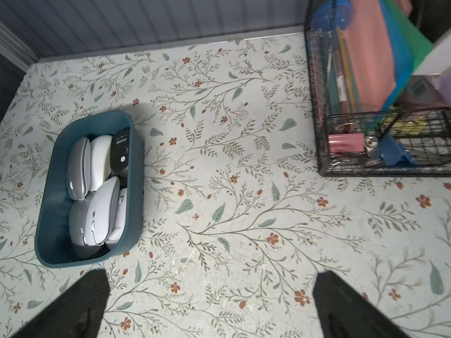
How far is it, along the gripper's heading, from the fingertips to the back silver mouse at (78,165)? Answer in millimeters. 287
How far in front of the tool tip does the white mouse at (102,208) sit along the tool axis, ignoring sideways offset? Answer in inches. 8.7
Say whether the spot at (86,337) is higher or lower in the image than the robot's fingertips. lower
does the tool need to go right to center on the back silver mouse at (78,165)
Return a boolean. false
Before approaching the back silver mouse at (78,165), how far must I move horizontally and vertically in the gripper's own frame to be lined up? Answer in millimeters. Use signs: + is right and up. [-248, -105]
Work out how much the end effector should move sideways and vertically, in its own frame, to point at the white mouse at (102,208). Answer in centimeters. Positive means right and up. [-18.2, -14.1]
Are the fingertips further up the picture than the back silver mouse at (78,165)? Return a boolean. false
